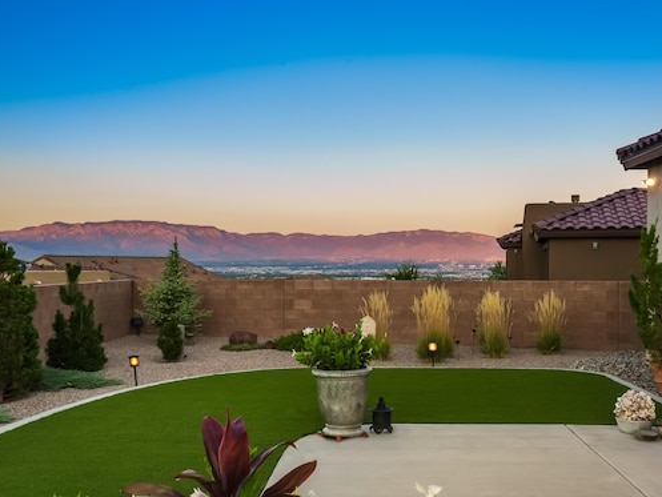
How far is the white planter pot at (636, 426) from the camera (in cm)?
673.8
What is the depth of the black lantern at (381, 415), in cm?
698.0
